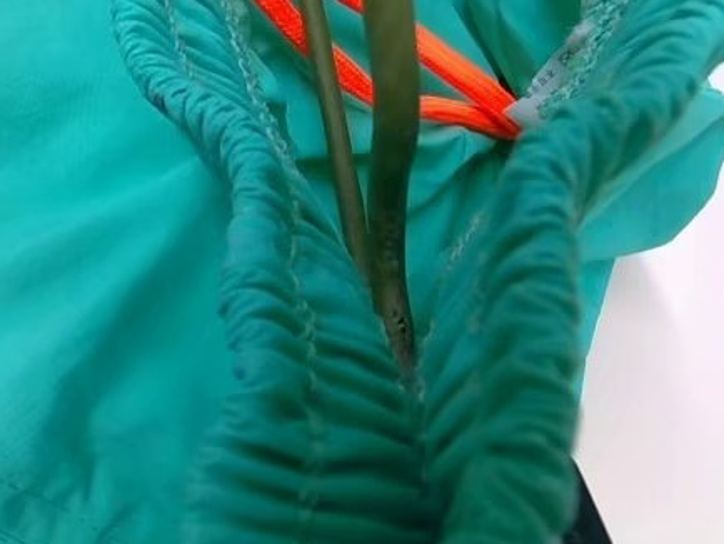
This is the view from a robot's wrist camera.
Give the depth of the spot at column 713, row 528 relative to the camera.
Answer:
165 mm
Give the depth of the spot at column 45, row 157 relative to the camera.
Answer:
122 mm
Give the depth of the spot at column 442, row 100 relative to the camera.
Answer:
106 mm
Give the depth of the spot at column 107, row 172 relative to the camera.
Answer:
123 mm
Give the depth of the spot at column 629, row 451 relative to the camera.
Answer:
157 mm
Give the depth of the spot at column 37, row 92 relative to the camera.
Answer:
123 mm
